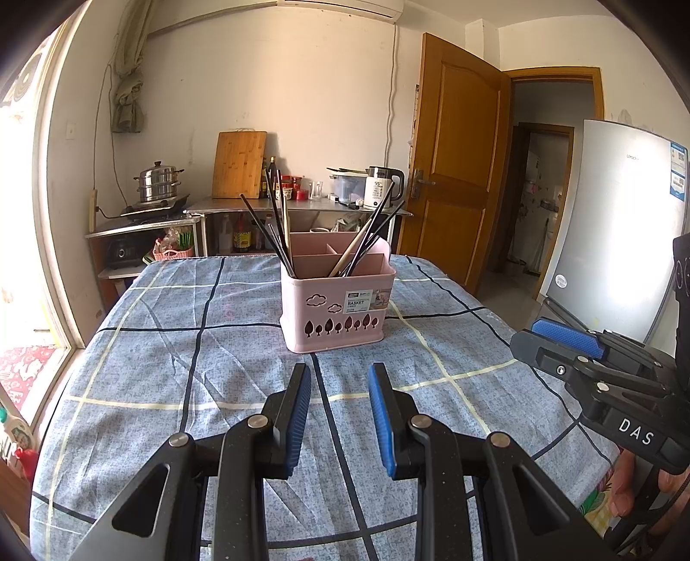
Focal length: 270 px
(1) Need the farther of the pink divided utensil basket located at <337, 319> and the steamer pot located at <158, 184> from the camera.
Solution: the steamer pot
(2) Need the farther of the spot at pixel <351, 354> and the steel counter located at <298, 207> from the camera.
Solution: the steel counter located at <298, 207>
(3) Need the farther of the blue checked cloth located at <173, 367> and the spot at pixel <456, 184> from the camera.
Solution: the spot at pixel <456, 184>
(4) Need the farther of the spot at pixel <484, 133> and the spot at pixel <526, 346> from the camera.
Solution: the spot at pixel <484, 133>
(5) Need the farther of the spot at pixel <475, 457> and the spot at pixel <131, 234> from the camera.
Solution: the spot at pixel <131, 234>
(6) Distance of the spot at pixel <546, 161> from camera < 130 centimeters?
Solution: no
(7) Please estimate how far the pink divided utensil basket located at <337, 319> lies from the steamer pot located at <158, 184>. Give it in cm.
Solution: 137.8 centimeters
